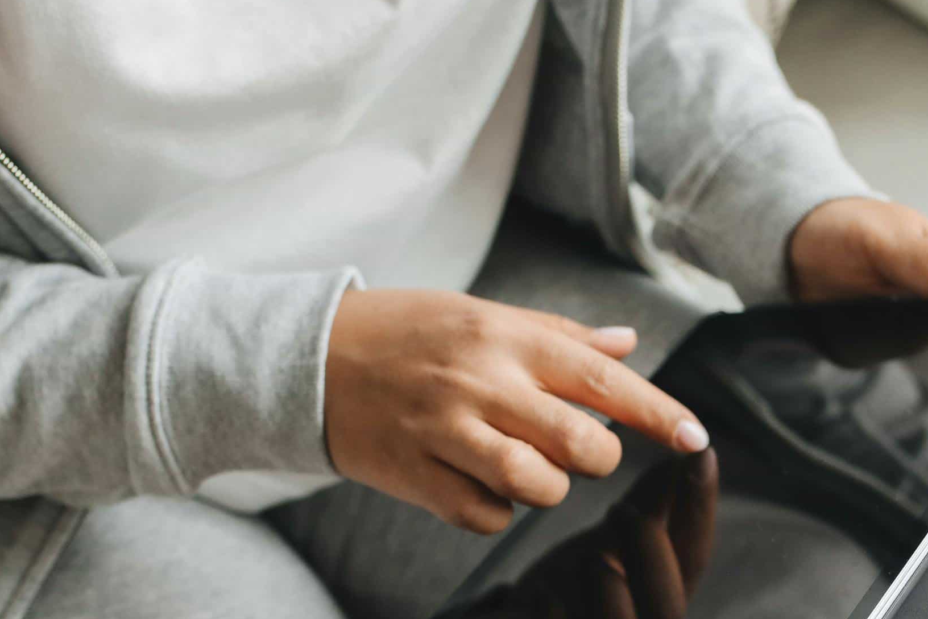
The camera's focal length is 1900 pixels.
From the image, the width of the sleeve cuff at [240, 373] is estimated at 7.2 centimetres.
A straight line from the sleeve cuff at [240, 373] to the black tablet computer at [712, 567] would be 15.4 centimetres long.
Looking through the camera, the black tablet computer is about 57.7 centimetres away.
